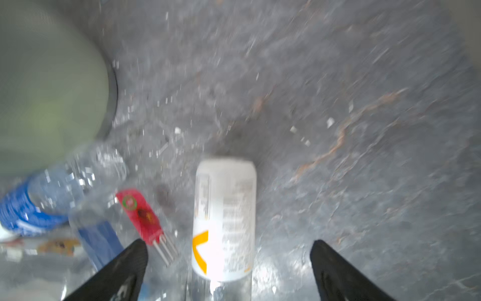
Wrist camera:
The fingertips would draw level with the yellow-chevron bottle after a forward move of 5.0 cm.
